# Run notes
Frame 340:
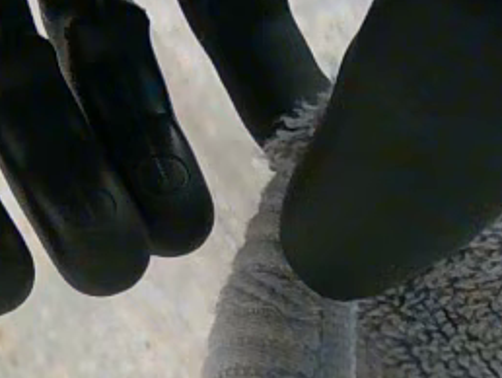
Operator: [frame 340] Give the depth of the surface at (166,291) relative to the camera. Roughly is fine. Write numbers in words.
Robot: seven hundred twelve millimetres
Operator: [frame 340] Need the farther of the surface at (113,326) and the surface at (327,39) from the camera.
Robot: the surface at (327,39)
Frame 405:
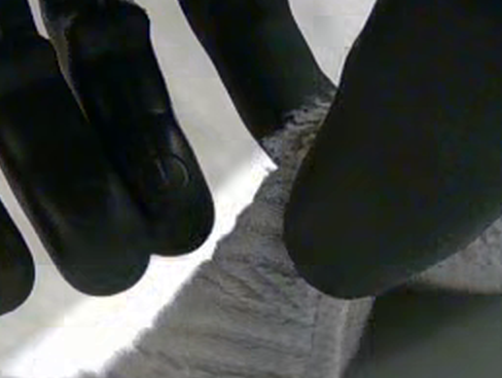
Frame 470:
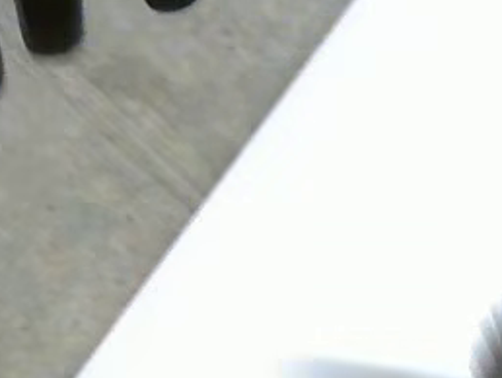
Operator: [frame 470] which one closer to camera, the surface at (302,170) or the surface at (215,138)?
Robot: the surface at (302,170)
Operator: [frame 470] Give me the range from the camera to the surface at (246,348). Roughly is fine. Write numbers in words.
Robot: three hundred seventy-one millimetres
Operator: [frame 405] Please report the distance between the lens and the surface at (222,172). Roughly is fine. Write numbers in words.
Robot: six hundred ninety-three millimetres
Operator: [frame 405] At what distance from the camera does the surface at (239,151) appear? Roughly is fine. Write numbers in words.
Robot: seven hundred two millimetres
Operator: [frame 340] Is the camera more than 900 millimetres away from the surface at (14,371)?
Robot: no
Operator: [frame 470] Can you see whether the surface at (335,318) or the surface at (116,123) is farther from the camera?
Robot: the surface at (116,123)
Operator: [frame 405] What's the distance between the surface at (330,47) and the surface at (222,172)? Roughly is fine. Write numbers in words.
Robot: one hundred sixty-two millimetres
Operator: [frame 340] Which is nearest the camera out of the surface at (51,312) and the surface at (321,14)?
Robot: the surface at (51,312)
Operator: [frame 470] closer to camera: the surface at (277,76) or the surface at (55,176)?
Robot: the surface at (55,176)
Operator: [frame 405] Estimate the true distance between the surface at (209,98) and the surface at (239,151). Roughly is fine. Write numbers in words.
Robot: fifty-five millimetres
